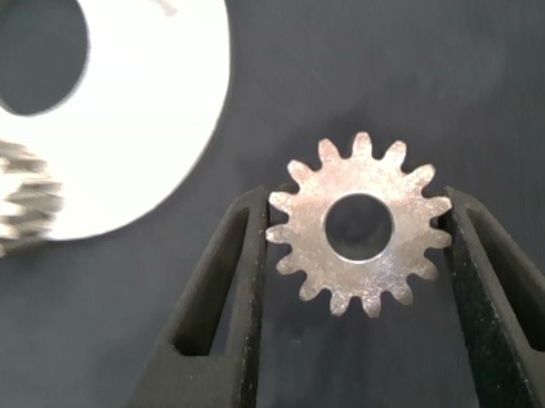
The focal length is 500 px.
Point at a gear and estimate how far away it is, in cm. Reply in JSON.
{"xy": [356, 174], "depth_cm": 10.8}
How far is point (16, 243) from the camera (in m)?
0.166
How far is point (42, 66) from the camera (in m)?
0.183
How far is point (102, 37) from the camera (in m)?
0.175
